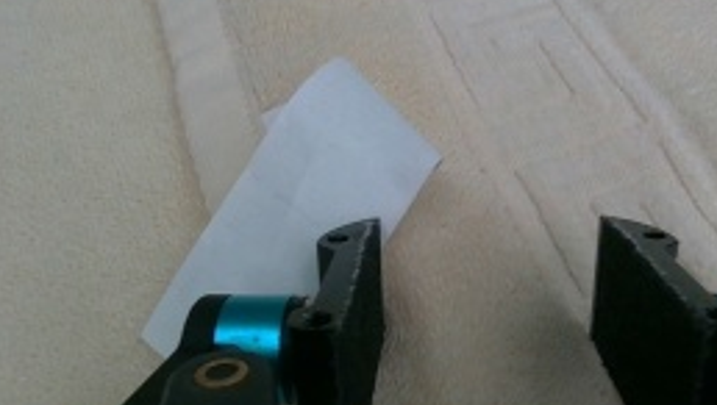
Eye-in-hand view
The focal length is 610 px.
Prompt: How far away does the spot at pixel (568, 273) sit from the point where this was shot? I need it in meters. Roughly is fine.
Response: 0.14 m

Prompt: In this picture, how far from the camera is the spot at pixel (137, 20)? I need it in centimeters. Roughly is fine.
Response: 19 cm

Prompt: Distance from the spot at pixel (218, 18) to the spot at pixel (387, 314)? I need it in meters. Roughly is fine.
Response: 0.11 m

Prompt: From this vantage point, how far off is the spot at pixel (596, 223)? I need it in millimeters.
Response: 142 mm

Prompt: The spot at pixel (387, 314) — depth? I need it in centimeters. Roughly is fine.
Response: 13 cm

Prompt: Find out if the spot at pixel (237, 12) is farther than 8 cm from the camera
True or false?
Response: true

